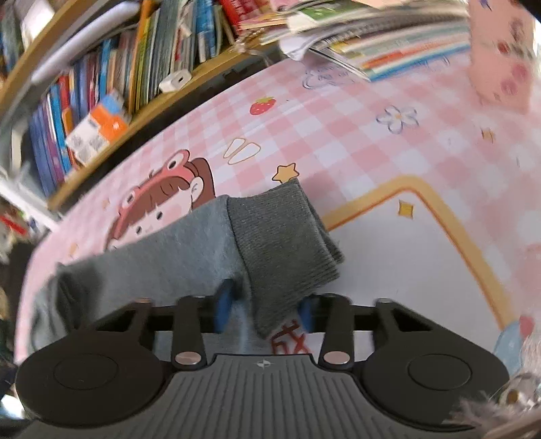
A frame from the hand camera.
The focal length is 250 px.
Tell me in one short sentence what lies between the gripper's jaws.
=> Part of a grey cloth lies between the gripper's jaws.
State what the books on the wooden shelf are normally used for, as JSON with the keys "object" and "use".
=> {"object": "books", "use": "reading"}
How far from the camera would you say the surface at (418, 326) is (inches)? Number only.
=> 2.7
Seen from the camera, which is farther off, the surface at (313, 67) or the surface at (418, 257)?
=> surface at (313, 67)
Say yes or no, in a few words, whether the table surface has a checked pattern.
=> Yes, it's checked.
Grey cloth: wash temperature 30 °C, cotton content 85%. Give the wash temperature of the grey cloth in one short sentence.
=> The grey cloth's wash temperature is 30 °C.
